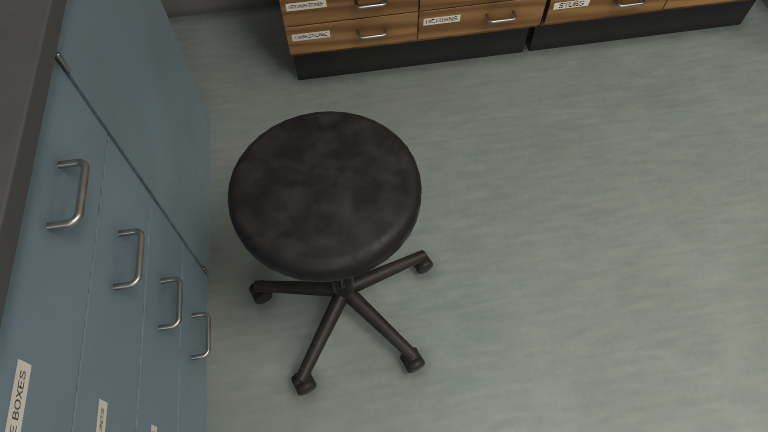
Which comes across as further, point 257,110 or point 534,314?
point 257,110

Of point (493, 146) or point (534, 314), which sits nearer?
point (534, 314)

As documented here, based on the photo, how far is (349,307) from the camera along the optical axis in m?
1.39

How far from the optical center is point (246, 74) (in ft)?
5.96

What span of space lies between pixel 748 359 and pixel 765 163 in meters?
0.63

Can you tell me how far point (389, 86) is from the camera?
5.841 ft

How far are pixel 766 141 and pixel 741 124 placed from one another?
0.09 m

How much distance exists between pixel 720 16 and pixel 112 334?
205.1 centimetres

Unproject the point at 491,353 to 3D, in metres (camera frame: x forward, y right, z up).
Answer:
(1.330, 0.260, -0.333)

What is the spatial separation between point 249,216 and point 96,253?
226 mm

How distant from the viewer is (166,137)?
1138 millimetres

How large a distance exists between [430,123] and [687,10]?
950 mm

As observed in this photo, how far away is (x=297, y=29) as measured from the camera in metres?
1.56

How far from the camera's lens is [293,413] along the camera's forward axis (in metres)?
1.26

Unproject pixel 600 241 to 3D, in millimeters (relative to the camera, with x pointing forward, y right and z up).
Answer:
(1482, 584, -69)

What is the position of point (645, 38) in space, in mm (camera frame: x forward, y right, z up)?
(1879, 895, 608)

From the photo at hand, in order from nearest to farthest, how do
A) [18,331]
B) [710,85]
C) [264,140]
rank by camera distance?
[18,331] → [264,140] → [710,85]

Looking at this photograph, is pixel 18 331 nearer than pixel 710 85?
Yes

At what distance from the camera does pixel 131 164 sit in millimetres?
929

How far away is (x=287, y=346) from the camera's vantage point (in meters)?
1.34

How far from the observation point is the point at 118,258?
2.709ft

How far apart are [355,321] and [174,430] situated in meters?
0.53

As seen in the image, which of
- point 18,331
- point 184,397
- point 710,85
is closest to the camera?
point 18,331
